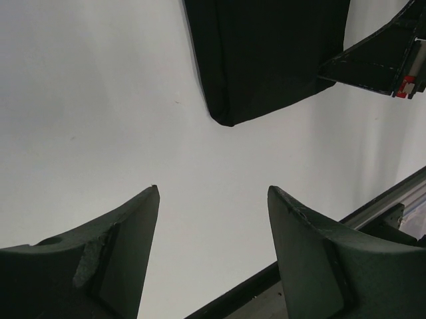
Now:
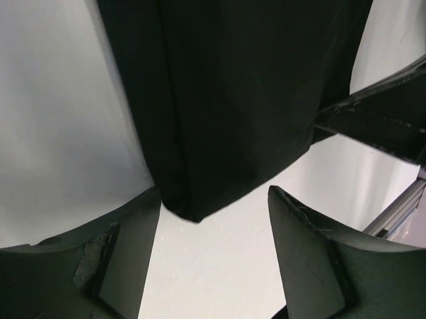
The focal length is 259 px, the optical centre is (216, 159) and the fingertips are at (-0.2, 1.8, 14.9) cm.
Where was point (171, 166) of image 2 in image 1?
[215, 83]
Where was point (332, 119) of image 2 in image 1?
[330, 70]
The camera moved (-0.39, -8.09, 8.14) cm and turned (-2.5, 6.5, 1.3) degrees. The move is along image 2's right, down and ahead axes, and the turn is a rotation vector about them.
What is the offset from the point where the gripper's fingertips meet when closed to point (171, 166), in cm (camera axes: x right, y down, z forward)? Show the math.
Same point in image 1: (215, 83)
Lens distortion: small
Corrected for the turn = (215, 83) rotated by (2.5, -6.5, -1.3) degrees = (183, 70)
Disparity in y = 70 - 166 = -96 px
Pixels from centre = 70 - 159 = -89 px
Depth = (focal length * move down - pixels from centre * move ahead) / disparity = (259 * (-8.09) - (-89) * 8.14) / (-96) = (-2095.31 - (-724.46)) / (-96) = -1370.85 / (-96) = 14.3 cm
Right of the camera = (x - centre x) * depth / focal length = (171 - 216) * 14.3 / 259 = -2.5 cm
Down from the camera = (y - centre y) * depth / focal length = (166 - 159) * 14.3 / 259 = 0.4 cm
Offset = (right, down, depth) - fingertips = (-2.5, 0.4, 14.3) - (-0.2, 1.8, 14.9) = (-2.3, -1.4, -0.6) cm
Would the fingertips close on that exact spot? maybe
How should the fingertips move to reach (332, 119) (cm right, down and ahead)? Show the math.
Same point in image 1: (330, 70)
Lens distortion: small
Corrected for the turn = (330, 70) rotated by (2.5, -6.5, -1.3) degrees = (296, 59)
Disparity in y = 59 - 119 = -60 px
Pixels from centre = 59 - 159 = -100 px
Depth = (focal length * move down - pixels from centre * move ahead) / disparity = (259 * (-8.09) - (-100) * 8.14) / (-60) = (-2095.31 - (-814)) / (-60) = -1281.31 / (-60) = 21.4 cm
Right of the camera = (x - centre x) * depth / focal length = (332 - 216) * 21.4 / 259 = 9.6 cm
Down from the camera = (y - centre y) * depth / focal length = (119 - 159) * 21.4 / 259 = -3.3 cm
Offset = (right, down, depth) - fingertips = (9.6, -3.3, 21.4) - (-0.2, 1.8, 14.9) = (9.8, -5.1, 6.5) cm
Would the fingertips close on that exact spot? no
